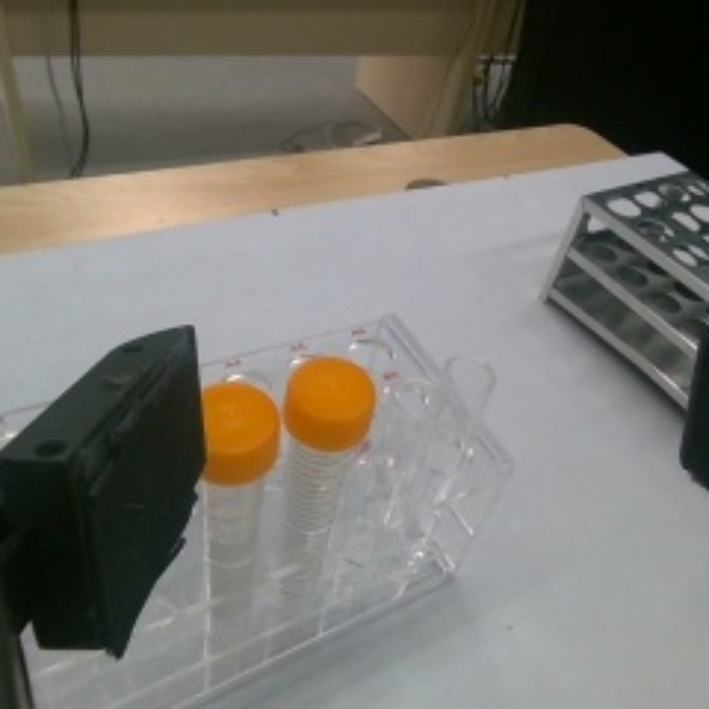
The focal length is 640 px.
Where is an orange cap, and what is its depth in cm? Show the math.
Position in the image: (329, 406)
Edges: (329, 358), (329, 450)
Size in pixels = 450 - 358 = 92 px
Real size ≈ 2.1 cm
Distance = focal length * real size / size in pixels = 640 * 2.1 / 92 = 14.6 cm
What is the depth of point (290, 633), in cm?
22.6
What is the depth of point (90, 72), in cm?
204.4
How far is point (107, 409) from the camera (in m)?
0.070
